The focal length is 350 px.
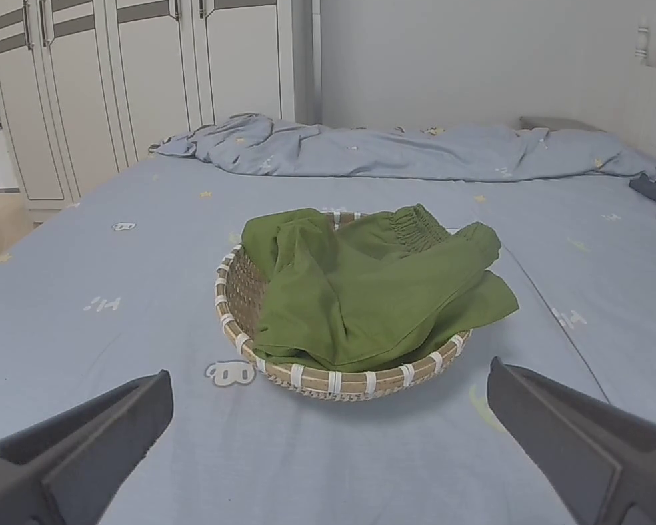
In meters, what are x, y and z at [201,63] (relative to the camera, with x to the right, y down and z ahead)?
(-0.508, -0.771, 1.171)

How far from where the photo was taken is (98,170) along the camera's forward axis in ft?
4.744

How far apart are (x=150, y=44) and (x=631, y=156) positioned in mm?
1824

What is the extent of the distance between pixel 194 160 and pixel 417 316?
911mm

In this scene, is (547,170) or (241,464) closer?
(241,464)

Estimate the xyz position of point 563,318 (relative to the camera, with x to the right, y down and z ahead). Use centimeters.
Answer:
(29.7, 8.0, 39.0)

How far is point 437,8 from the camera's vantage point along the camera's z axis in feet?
4.656

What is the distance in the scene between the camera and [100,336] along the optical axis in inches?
14.66

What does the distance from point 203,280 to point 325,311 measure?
25.7cm

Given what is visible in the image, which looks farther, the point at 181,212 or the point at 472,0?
the point at 472,0

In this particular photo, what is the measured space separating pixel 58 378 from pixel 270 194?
53.8 cm

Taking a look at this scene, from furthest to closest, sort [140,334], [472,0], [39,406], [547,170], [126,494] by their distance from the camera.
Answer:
[472,0] → [547,170] → [140,334] → [39,406] → [126,494]

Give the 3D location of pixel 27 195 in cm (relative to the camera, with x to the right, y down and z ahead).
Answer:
(-169.6, -30.8, 153.6)

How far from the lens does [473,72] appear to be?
1.590 m

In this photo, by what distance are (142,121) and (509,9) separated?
6.336ft

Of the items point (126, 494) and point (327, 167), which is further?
point (327, 167)

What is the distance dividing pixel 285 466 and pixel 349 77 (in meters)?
1.788

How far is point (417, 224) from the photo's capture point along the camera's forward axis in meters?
0.381

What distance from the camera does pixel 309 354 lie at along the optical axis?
0.874 feet

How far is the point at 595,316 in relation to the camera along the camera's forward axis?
1.267 ft

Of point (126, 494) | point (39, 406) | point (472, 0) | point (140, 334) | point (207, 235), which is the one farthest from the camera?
point (472, 0)

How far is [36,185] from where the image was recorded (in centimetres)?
150.1

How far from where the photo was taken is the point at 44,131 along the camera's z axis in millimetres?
1331
